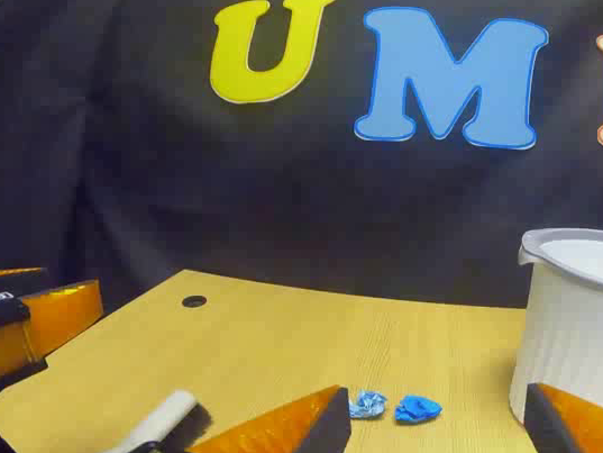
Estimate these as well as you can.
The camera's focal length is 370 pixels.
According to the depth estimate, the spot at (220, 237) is 80.3 centimeters from the camera.
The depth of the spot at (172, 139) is 80.0 centimeters.
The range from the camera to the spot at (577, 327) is 23.2 centimeters.
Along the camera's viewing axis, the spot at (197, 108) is 76.2 centimeters out.
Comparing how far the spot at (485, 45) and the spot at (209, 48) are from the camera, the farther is the spot at (209, 48).
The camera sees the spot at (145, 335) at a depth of 55.0 centimeters.
